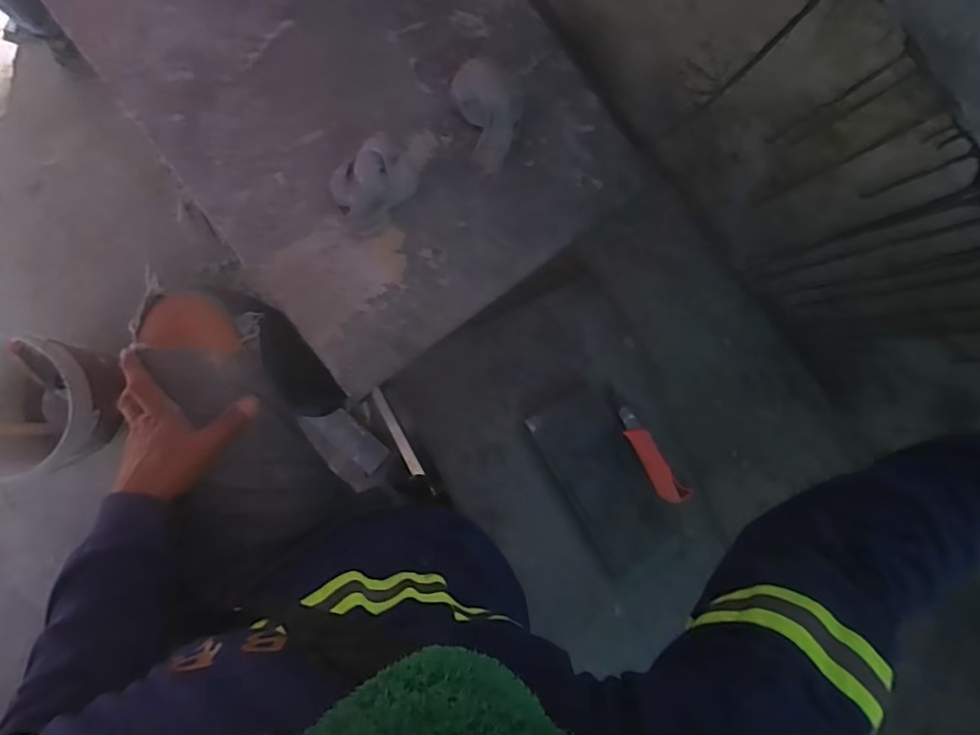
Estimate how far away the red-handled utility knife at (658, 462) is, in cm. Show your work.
Opposite edges: (618, 409), (685, 501)
Actual size across the line of sight: about 15.2 cm
Apparent size = sqrt((685 - 618)^2 + (501 - 409)^2) = 114 px
Focal length: about 540 px
Distance from the camera = focal length * actual size / apparent size = 540 * 15.2 / 114 = 72.0 cm
